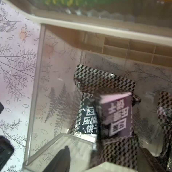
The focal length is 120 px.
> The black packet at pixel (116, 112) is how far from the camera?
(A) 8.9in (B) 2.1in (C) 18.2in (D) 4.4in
(D)
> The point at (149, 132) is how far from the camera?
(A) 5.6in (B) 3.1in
(A)
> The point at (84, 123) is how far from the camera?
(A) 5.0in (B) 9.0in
(A)
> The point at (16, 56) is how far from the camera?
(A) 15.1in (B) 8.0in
(B)
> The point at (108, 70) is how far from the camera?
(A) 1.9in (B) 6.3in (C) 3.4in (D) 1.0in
(B)
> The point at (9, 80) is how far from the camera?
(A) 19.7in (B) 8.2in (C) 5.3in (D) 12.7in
(B)
